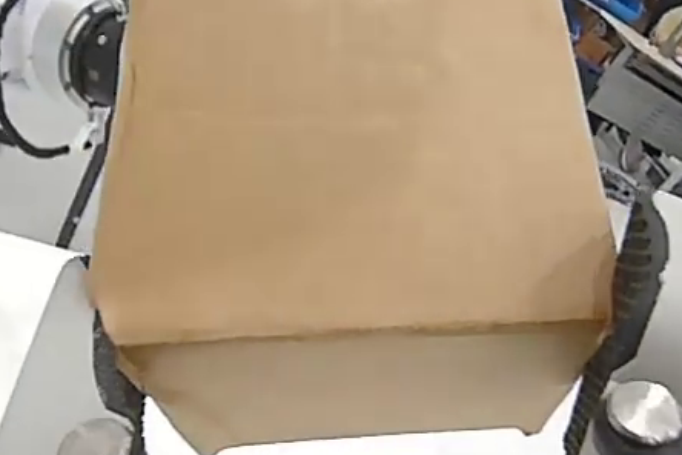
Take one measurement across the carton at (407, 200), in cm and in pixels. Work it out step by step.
Real span ≈ 7.7 cm
Edge pixels: (100, 208), (603, 196)
Span in the image = √((603 − 100)² + (208 − 196)²) = 503 px
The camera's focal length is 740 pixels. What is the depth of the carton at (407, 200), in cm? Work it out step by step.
Depth = focal length × real span ÷ span in the image = 740 × 7.7 ÷ 503 = 11.3 cm
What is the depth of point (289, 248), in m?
0.110
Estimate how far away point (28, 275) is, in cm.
72.5
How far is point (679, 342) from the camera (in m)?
0.093
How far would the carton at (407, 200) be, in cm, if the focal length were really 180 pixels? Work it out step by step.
Depth = focal length × real span ÷ span in the image = 180 × 7.7 ÷ 503 = 2.8 cm
